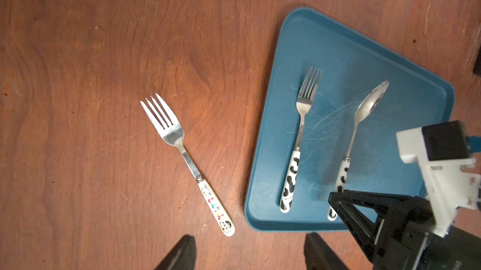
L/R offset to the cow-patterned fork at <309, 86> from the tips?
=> The side-to-side move that centers the gripper on the cow-patterned fork at <309, 86> is 7.3 cm to the right.
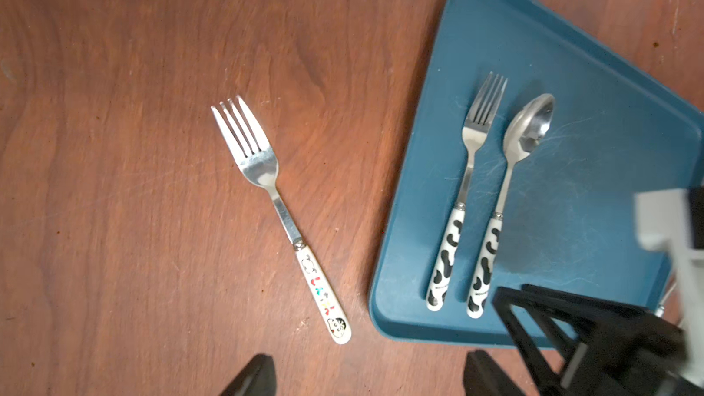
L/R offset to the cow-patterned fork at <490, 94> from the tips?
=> The side-to-side move that centers the gripper on the cow-patterned fork at <490, 94> is 9.1 cm to the right.
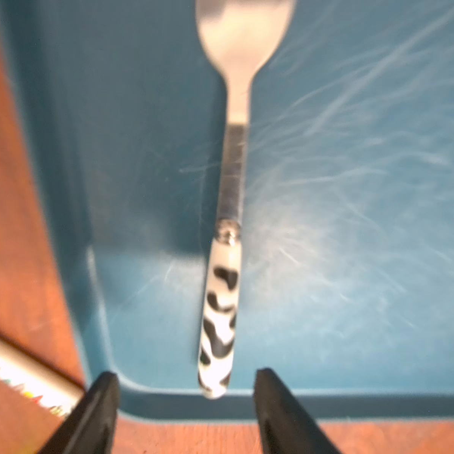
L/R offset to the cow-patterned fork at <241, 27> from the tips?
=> The side-to-side move that centers the gripper on the cow-patterned fork at <241, 27> is 1.2 cm to the right.
